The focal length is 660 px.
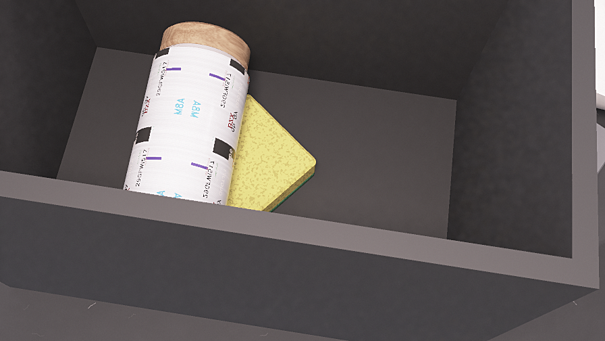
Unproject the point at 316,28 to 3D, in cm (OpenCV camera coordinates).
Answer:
(0.9, -9.6, 44.7)

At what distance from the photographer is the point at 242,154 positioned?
458 millimetres

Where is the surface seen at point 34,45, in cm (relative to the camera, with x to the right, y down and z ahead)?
(-16.6, -7.7, 41.0)

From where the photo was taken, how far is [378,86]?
50.5cm

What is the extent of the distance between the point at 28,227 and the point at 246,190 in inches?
7.32

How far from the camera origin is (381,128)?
49.6 centimetres

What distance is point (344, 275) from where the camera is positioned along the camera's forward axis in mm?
273

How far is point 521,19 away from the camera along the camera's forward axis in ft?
1.166

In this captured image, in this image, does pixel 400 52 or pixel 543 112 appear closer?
pixel 543 112

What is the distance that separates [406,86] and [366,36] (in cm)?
6.8

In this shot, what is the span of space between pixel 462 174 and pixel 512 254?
0.212 m

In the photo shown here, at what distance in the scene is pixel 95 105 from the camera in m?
0.497

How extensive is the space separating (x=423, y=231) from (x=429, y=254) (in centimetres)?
23.3

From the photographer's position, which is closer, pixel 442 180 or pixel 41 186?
pixel 41 186

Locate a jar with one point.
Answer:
(191, 115)

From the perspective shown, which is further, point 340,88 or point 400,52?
point 340,88

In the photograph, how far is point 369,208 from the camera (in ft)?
1.550

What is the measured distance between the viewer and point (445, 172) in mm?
485
